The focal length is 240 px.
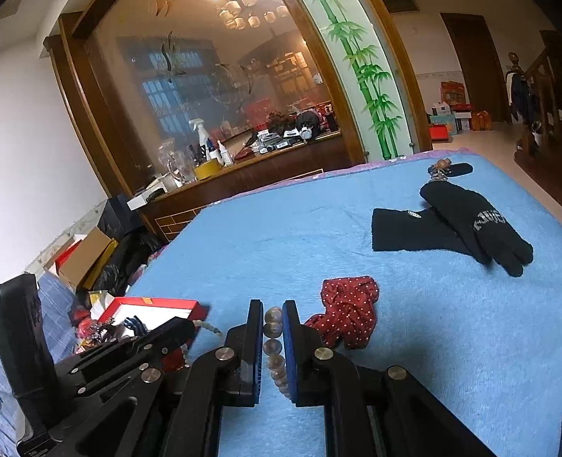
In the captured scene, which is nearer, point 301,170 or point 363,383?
point 363,383

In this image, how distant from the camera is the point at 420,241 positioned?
28.6 cm

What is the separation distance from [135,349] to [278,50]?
991mm

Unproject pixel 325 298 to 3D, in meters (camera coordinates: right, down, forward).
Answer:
(0.049, 0.075, 0.250)

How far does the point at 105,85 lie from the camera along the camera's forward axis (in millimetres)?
1020

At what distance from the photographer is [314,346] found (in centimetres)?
8.2

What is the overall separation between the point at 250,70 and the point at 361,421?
1.045m

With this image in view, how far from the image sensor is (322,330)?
0.714 ft

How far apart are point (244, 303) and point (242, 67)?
91.9 centimetres

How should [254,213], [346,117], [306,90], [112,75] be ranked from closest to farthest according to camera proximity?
[254,213], [346,117], [306,90], [112,75]

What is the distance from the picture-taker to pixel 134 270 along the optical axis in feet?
3.507

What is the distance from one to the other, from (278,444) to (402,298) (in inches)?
7.82

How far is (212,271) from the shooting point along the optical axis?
1.438ft

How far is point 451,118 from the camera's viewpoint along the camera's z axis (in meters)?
2.745

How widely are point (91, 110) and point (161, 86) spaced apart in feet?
1.665

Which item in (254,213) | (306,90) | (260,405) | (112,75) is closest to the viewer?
(260,405)

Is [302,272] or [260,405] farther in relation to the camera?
[302,272]

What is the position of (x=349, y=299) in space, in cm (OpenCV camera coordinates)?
(7.2, 7.3, 23.4)

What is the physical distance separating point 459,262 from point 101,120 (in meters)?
1.681

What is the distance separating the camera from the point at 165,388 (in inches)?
2.27

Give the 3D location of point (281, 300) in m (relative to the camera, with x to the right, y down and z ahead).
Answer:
(0.001, 0.095, 0.309)

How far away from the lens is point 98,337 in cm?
28.1
